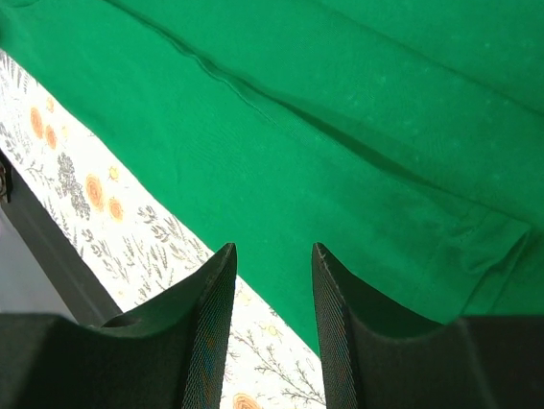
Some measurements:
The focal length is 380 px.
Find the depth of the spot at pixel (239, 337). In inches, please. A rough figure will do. around 11 inches
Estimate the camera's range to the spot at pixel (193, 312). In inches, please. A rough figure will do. around 3 inches
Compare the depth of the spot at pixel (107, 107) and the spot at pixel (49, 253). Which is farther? the spot at pixel (49, 253)
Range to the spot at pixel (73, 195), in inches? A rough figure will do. around 17 inches
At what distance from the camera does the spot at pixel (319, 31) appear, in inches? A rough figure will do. around 7 inches
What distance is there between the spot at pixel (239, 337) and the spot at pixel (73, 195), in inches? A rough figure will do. around 11 inches
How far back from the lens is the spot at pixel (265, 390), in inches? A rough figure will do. around 11 inches
